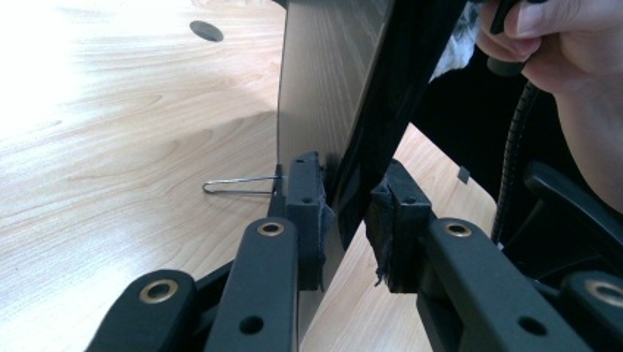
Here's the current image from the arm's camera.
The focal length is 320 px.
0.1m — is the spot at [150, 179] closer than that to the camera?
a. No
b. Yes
a. No
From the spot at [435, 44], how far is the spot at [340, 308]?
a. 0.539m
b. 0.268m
b. 0.268m
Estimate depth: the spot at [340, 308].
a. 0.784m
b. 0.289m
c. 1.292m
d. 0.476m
b. 0.289m
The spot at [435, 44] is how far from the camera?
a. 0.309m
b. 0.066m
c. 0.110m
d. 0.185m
b. 0.066m
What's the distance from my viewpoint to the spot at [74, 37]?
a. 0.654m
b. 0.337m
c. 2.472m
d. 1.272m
b. 0.337m
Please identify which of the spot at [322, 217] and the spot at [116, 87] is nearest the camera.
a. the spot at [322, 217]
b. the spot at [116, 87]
a. the spot at [322, 217]
